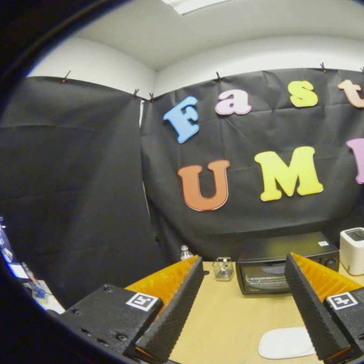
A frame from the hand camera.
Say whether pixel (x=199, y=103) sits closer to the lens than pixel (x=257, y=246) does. nope
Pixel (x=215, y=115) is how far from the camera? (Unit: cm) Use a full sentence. Pixel (x=215, y=115) lies at roughly 100.7 centimeters from the camera.
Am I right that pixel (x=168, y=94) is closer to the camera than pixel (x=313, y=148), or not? nope
